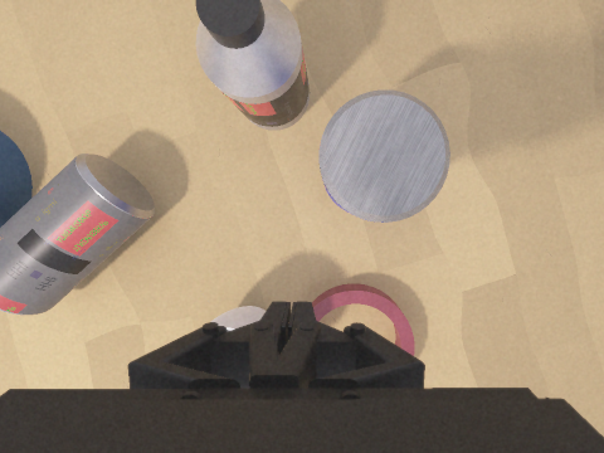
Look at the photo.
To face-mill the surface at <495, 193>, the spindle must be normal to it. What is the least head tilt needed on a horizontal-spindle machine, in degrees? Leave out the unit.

90

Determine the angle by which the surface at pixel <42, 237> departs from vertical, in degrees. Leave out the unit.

82

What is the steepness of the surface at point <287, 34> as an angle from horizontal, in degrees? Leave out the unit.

56

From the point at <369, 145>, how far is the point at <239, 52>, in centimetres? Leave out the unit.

8.3

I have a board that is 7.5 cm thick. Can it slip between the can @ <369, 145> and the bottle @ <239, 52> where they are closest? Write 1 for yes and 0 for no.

0

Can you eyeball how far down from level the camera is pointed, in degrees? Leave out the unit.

84

